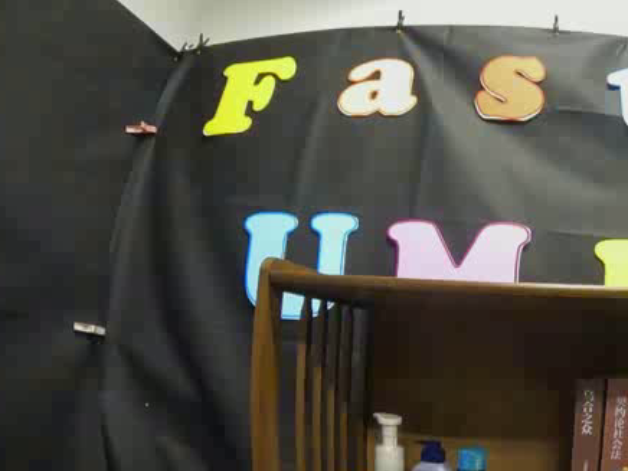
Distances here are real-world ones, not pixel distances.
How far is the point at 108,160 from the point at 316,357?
1180mm

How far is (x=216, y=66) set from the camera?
1.678 m

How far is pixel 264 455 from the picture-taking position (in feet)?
1.464

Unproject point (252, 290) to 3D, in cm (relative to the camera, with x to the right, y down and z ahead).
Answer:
(-17.1, 16.2, 127.4)

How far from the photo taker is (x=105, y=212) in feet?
4.634

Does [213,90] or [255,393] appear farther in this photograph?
[213,90]

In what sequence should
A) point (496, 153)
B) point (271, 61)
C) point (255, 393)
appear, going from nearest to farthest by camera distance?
point (255, 393)
point (496, 153)
point (271, 61)

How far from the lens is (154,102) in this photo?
5.341 feet

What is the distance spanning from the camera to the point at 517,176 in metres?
1.152

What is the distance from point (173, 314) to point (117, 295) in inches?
8.78

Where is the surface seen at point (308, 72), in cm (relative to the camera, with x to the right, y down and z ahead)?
(-5.9, -62.5, 153.3)

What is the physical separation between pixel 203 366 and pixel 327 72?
1094mm

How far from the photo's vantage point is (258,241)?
132.1 cm

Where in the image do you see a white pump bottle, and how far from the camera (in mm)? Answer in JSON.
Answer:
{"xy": [388, 454], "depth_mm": 596}

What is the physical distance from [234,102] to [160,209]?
0.468 meters

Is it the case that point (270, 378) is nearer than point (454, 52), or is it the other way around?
point (270, 378)

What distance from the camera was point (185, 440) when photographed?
1234 millimetres

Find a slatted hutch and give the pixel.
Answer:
(525,307)

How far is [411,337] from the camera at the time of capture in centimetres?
76.2
